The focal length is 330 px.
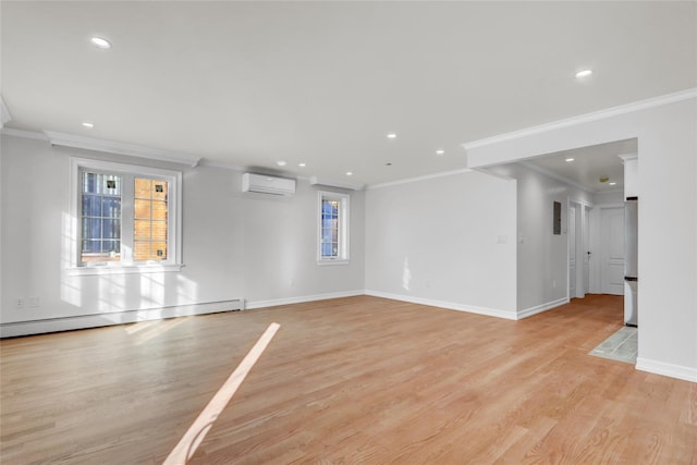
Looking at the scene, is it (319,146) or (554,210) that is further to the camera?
(554,210)

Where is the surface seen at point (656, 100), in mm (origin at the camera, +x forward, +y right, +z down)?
(3027, 2810, -1204)

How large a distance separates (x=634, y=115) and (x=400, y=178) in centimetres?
401

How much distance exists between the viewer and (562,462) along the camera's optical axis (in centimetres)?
180

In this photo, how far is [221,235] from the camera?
5.64 meters

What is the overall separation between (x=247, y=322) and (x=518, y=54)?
4528mm

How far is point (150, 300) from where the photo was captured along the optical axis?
16.3 ft

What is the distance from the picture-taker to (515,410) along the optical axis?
236 cm

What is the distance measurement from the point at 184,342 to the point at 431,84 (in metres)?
3.83

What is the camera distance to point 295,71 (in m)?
2.62

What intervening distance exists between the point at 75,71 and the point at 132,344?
285cm

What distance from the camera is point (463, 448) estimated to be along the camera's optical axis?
1918 millimetres

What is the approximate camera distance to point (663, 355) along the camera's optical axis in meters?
3.02

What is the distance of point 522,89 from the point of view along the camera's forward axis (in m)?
2.89

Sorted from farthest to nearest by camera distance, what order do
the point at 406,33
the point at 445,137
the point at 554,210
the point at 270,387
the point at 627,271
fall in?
the point at 554,210 > the point at 627,271 > the point at 445,137 > the point at 270,387 > the point at 406,33

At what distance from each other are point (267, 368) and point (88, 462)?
1481mm

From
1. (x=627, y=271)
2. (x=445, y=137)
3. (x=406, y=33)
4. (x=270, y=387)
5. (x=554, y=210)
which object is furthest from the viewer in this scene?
(x=554, y=210)

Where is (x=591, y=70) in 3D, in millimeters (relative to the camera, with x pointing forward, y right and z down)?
(2549, 1872, -1248)

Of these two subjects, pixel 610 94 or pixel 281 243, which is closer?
pixel 610 94

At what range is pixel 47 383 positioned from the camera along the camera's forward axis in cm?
274

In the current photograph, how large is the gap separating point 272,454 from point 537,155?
12.8 feet

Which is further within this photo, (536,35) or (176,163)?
(176,163)

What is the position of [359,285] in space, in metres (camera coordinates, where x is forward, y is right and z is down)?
(7.73, 0.27, 1.25)
